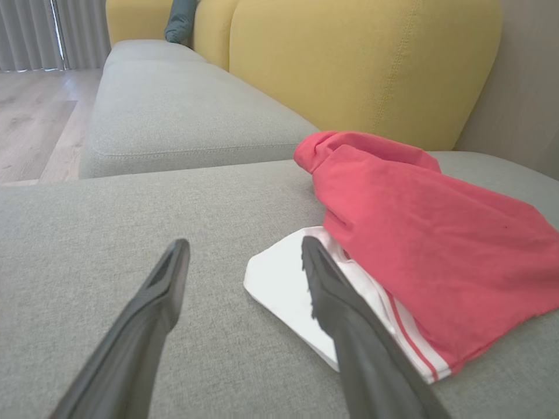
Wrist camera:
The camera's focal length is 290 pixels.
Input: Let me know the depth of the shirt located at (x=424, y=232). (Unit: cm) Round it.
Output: 24 centimetres.
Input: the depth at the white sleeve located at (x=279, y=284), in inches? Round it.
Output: 8 inches.
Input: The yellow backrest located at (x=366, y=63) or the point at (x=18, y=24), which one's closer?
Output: The yellow backrest located at (x=366, y=63).
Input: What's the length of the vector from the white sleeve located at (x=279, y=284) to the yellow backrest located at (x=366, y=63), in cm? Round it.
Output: 61 centimetres.
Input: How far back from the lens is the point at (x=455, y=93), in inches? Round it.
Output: 27 inches.
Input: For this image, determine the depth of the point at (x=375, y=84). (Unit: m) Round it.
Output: 0.64 metres.
